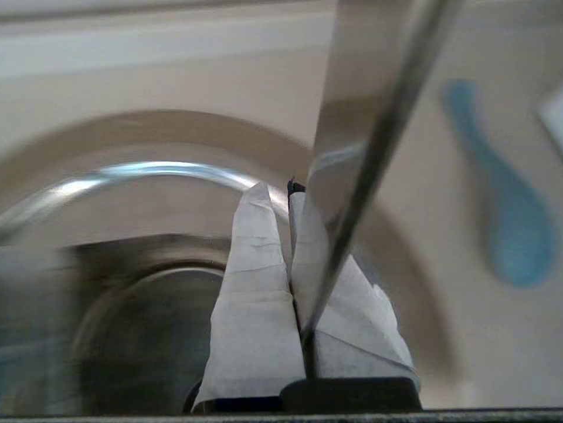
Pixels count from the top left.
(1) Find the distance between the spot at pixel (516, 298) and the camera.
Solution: 9.4 inches
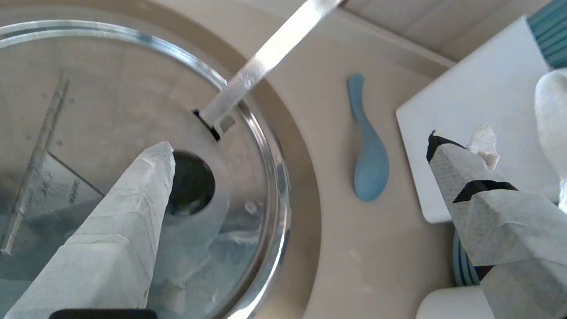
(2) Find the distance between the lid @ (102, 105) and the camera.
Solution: 8.6 inches
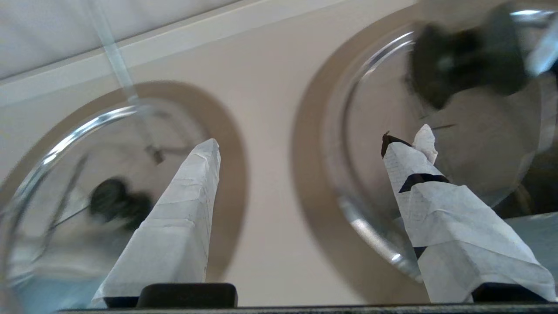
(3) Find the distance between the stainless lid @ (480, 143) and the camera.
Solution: 8.4 inches
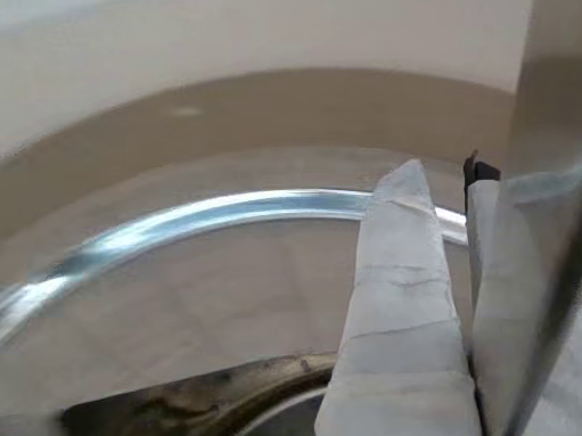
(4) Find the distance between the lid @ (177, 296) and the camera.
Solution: 7.6 inches
